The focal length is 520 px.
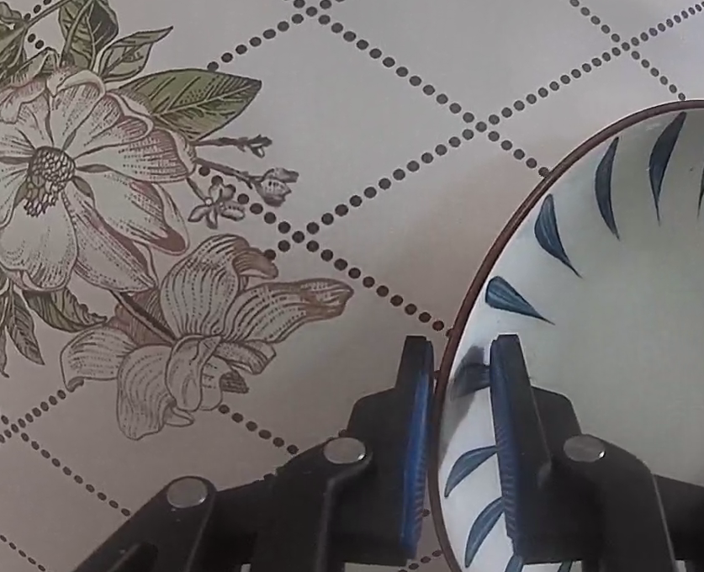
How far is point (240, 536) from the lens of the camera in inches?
2.90

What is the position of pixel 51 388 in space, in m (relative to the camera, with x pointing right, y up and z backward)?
(-0.102, -0.037, -0.150)

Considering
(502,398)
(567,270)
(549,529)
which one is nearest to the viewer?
(549,529)

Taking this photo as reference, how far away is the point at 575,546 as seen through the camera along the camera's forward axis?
65mm

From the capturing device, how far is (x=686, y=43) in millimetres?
145

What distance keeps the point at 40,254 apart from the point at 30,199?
0.058 ft

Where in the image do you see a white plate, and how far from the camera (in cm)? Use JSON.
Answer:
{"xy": [665, 300], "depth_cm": 14.4}

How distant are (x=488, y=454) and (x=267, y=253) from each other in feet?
0.27

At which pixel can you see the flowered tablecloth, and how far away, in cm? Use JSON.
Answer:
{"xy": [371, 82], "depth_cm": 14.3}

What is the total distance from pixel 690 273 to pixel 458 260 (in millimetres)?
79

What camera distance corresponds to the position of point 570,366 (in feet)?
0.47

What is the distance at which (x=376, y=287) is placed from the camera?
151 millimetres

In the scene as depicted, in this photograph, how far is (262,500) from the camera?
7.8 centimetres

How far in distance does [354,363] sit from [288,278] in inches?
1.24

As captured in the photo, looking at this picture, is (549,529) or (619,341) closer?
(549,529)

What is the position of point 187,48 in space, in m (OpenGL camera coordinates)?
(-0.053, 0.069, -0.139)

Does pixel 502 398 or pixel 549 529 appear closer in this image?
pixel 549 529

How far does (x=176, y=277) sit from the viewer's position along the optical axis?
148 millimetres

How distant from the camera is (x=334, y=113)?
5.66 inches
